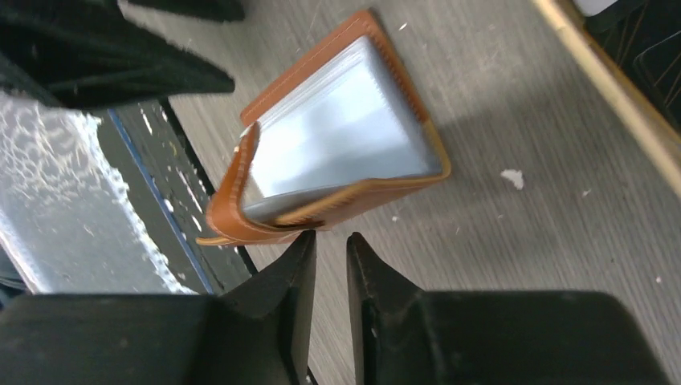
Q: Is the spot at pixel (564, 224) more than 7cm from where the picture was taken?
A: Yes
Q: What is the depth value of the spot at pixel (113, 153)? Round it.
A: Approx. 30cm
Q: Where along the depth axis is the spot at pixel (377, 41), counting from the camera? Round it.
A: Approx. 15cm
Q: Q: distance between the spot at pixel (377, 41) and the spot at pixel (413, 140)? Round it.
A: Approx. 5cm
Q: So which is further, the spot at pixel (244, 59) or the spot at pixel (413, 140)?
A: The spot at pixel (244, 59)
